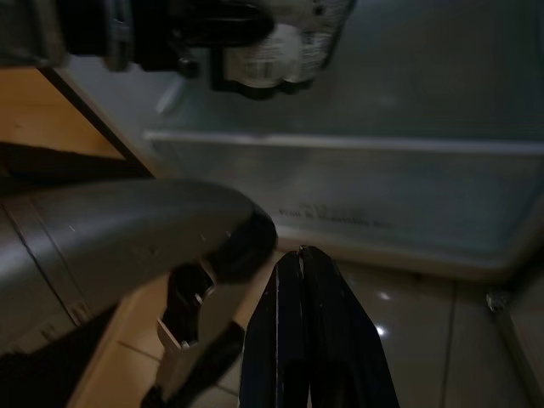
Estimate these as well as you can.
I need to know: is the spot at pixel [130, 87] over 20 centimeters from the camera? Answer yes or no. yes
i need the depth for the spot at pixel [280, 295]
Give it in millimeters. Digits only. 82
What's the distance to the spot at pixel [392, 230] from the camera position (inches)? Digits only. 15.7
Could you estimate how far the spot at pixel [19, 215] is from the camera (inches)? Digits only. 7.8
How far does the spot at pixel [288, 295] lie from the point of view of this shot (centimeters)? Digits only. 8.2
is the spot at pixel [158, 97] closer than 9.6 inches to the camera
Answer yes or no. no
